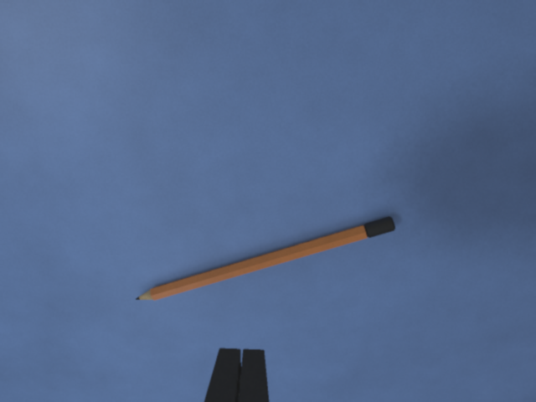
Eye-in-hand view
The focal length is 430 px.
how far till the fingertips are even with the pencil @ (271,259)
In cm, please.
about 9.5 cm
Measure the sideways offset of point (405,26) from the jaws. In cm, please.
5.8 cm right
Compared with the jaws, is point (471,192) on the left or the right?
right
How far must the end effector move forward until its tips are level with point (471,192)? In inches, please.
about 4.2 in
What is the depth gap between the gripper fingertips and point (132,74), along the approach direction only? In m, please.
about 0.102 m
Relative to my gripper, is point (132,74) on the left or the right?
left
